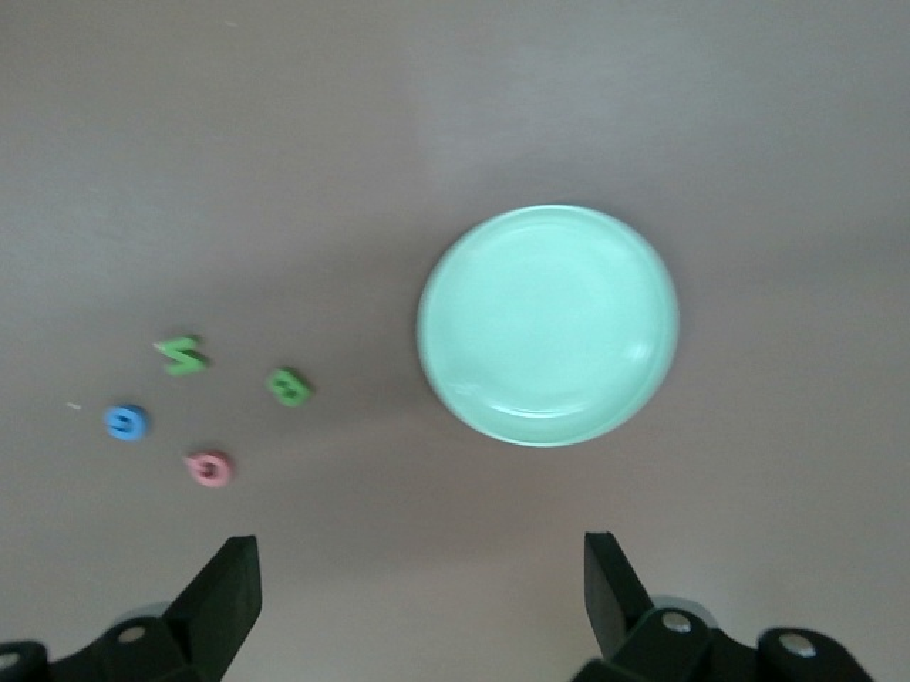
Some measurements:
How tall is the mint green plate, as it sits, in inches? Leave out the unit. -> 1.0
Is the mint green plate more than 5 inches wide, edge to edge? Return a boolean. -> True
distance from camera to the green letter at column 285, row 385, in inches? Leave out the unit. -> 18.6
